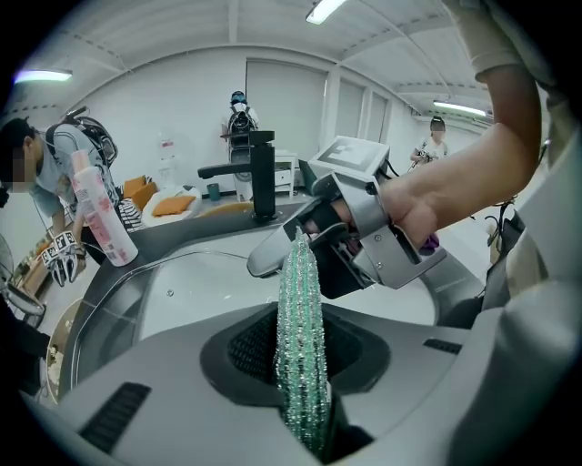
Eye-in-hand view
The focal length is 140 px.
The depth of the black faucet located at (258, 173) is 0.25m.
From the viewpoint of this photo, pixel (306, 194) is 2.62m away.
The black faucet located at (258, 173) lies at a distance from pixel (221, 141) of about 2.45m.
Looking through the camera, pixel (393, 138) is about 2.43m away.
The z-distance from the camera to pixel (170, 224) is 0.28m.
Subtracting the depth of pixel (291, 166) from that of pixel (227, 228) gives -1.86m.
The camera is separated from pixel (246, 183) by 1.95m.
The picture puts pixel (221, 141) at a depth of 1.90m.
